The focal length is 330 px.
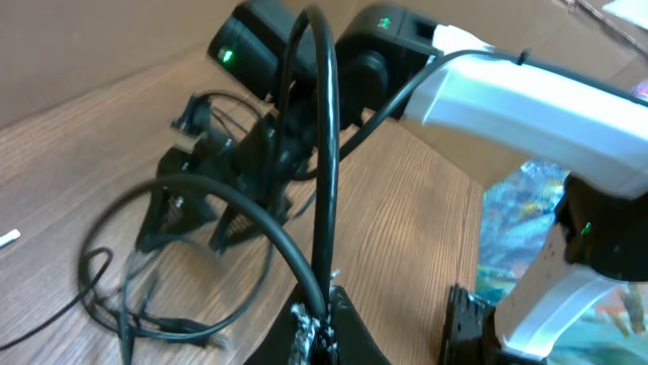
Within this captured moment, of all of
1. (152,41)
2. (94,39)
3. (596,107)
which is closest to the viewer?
(596,107)

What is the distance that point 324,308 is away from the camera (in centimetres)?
8.2

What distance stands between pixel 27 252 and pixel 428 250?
65.1 centimetres

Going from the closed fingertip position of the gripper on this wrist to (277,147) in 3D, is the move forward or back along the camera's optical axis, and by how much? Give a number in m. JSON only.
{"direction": "forward", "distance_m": 0.168}

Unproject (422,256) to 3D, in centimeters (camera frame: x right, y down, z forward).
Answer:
(20.1, 15.0, 67.6)

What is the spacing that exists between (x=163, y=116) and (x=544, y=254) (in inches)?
24.01

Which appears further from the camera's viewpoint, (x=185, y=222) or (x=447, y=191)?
(x=447, y=191)

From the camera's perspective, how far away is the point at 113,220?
451mm

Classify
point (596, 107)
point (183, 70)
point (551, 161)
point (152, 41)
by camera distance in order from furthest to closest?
1. point (183, 70)
2. point (152, 41)
3. point (551, 161)
4. point (596, 107)

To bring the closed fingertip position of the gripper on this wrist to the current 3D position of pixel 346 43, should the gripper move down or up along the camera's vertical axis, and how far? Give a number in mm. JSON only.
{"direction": "up", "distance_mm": 126}

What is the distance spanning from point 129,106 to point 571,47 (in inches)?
34.46

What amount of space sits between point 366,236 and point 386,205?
11.2 cm

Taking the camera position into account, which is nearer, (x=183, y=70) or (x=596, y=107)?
(x=596, y=107)

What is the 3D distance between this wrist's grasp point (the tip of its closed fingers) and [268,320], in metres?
0.410

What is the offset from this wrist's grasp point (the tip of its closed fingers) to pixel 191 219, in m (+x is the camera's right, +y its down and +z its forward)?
(-0.096, -0.007, 0.145)

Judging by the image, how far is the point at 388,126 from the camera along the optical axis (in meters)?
0.909

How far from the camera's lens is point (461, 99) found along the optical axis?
0.225m

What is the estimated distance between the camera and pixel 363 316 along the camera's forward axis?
0.535 meters

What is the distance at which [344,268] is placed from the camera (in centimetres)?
57.2

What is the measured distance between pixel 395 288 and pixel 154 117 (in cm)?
53.0

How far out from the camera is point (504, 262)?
43.04 inches

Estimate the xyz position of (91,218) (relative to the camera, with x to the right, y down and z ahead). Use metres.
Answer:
(-0.315, 0.048, 0.440)

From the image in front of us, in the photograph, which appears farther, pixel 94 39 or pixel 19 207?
pixel 94 39

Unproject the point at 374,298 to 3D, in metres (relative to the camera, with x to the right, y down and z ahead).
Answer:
(0.084, 0.197, 0.562)

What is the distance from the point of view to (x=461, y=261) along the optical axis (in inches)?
28.30

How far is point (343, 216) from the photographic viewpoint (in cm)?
64.1

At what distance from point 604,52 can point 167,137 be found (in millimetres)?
866
